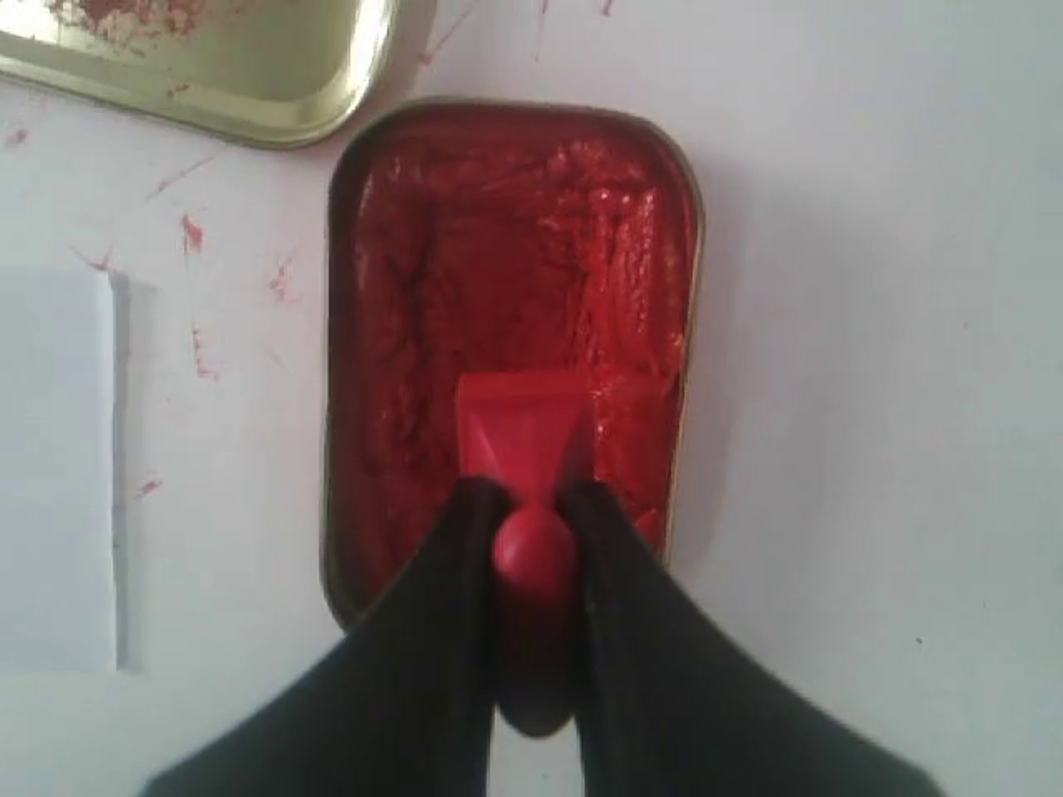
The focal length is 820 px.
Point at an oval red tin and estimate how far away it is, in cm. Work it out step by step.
Position in the image: (500, 118)
Endpoints: (328, 360), (686, 367)
Apparent size = √((686 − 328)² + (367 − 360)²) = 358 px
Physical size ≈ 8.7 cm
Depth = focal length × physical size / apparent size = 820 × 8.7 / 358 = 19.9 cm
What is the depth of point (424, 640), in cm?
8.2
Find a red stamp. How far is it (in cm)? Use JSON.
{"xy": [520, 444], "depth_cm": 11.1}
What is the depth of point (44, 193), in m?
0.198
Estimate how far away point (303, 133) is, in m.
0.197
